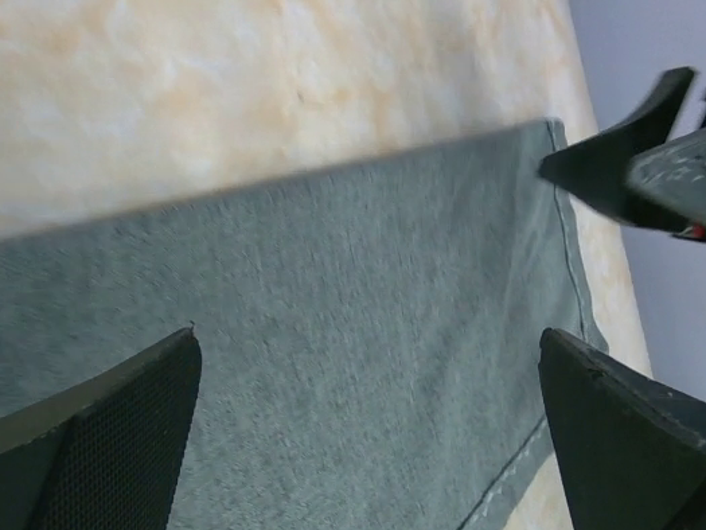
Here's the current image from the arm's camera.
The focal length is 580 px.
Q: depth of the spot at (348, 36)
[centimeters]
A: 31.7 cm, roughly.
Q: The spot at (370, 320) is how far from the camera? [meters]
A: Approximately 0.303 m.
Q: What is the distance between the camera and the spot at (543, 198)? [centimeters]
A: It's roughly 49.0 cm from the lens.
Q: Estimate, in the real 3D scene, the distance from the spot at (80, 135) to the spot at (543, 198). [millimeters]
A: Around 386 mm, point to point.
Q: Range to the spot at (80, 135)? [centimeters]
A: Maybe 20.1 cm.
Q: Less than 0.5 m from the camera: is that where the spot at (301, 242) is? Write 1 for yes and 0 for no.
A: 1
